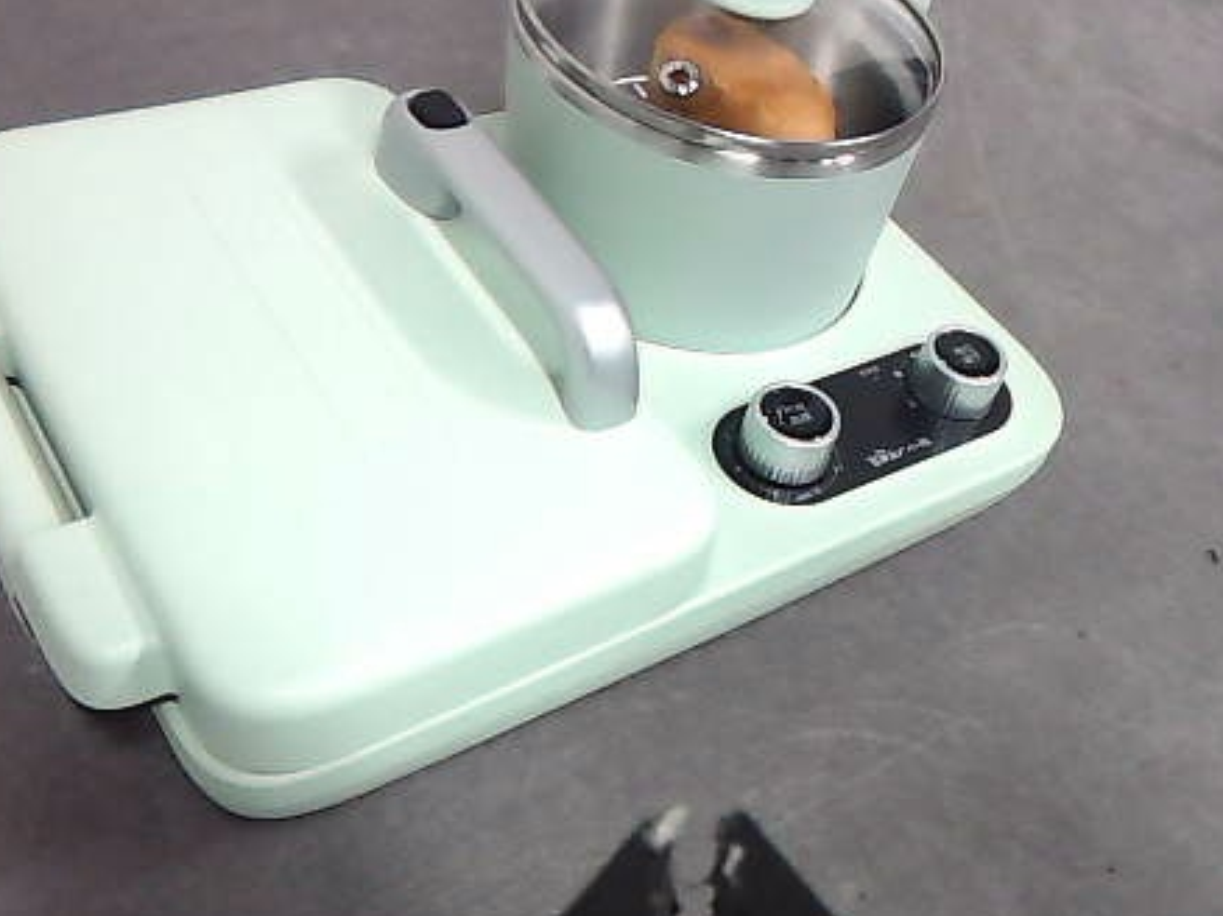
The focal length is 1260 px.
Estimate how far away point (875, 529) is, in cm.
44.3
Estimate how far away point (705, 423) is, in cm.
45.4
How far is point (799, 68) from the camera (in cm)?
45.7
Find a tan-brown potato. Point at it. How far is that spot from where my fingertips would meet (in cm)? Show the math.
Where the fingertips would meet: at (706, 858), depth ≈ 12.3 cm
Tan-brown potato: at (746, 74), depth ≈ 45.0 cm
Ahead = object depth − fingertip depth = 45.0 − 12.3 = 32.7 cm
Right of the fingertips ≈ 1.7 cm
Down from the fingertips ≈ -20.0 cm
Straight-line distance = √(ahead² + right² + down²) = √(32.7² + 1.7² + (-20.0)²) = 38.4 cm
